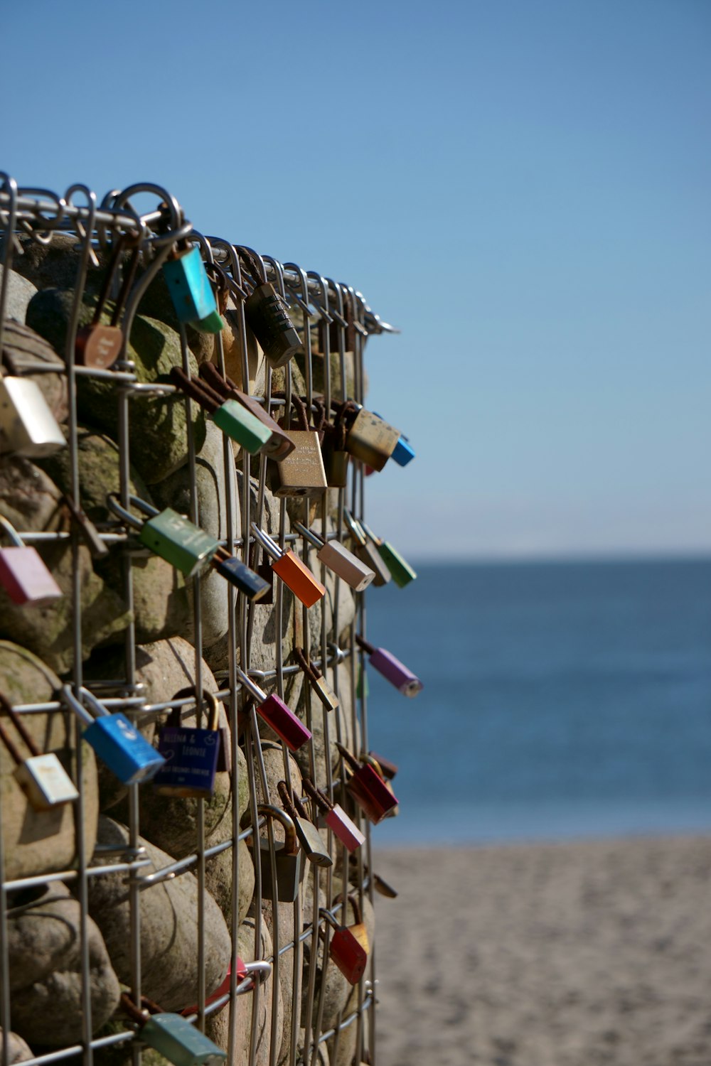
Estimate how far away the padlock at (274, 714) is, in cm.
206.6
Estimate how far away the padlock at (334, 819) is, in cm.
231.4
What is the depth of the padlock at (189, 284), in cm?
175.6
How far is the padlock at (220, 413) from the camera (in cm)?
184.2
